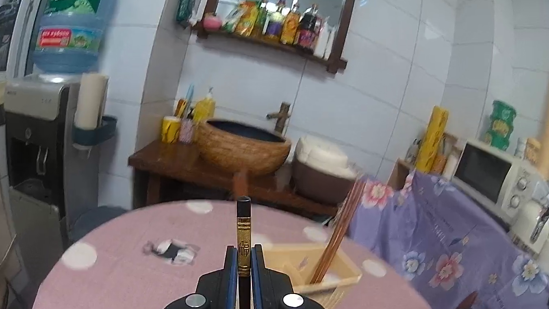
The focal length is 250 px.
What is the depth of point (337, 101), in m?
1.165
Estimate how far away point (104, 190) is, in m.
0.961
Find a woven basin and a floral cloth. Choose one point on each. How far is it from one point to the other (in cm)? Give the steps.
Woven basin: pixel (233, 146), depth ≈ 84.3 cm
Floral cloth: pixel (437, 238), depth ≈ 80.6 cm
Difference in the image plane ≈ 91.7 cm
Depth difference = 84.3 - 80.6 = 3.7 cm
Total distance = √(difference in the image plane² + depth difference²) = √(91.7² + 3.7²) = 91.8 cm
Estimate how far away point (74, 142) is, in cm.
65.4
